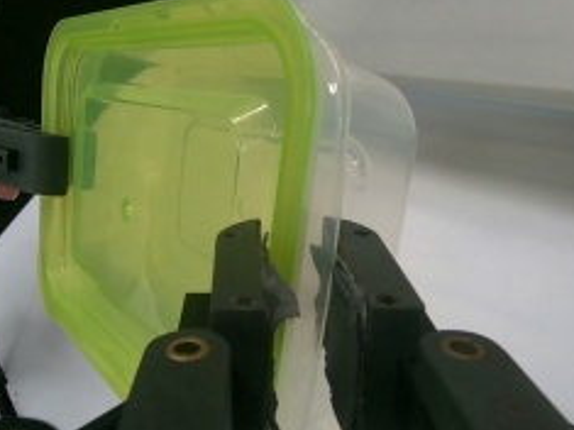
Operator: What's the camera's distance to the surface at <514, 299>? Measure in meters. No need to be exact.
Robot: 0.21
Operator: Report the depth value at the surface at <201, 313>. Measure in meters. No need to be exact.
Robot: 0.09
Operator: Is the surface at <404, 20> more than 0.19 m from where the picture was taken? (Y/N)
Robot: Y.
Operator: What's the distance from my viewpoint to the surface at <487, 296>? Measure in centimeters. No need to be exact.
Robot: 22
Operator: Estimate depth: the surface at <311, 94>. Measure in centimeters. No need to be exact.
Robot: 9
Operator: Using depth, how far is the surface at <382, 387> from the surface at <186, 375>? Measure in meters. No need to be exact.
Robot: 0.03
